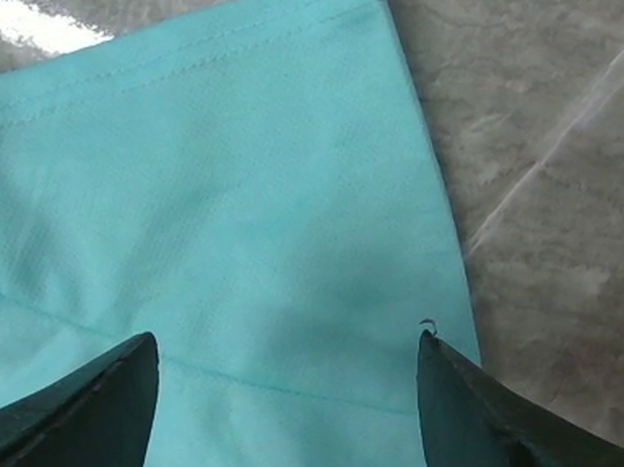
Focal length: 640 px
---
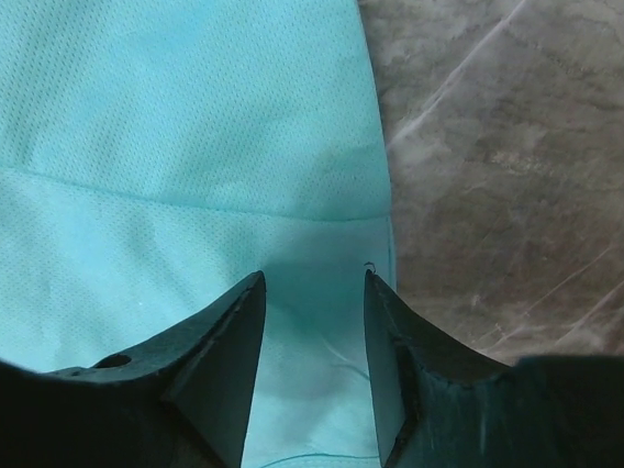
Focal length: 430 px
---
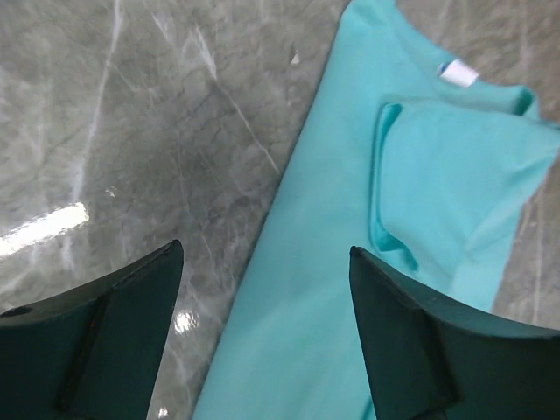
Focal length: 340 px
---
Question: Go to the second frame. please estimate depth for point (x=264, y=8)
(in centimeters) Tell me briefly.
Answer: Close to 12.2 centimetres.

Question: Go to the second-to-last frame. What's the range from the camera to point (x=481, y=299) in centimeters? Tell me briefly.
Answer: Roughly 17.4 centimetres from the viewpoint.

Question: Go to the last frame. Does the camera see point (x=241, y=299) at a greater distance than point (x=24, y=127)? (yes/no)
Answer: yes

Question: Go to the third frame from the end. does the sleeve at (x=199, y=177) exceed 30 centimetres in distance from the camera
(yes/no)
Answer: no

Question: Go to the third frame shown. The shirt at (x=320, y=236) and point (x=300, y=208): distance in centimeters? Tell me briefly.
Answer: approx 2.7 centimetres

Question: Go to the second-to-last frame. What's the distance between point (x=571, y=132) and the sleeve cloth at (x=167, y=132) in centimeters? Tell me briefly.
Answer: 13.5 centimetres or so.

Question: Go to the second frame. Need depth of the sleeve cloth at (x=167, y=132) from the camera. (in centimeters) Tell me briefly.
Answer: Roughly 13.5 centimetres.

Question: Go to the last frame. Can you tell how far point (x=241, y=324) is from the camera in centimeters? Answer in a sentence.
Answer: Point (x=241, y=324) sits about 23.5 centimetres away.

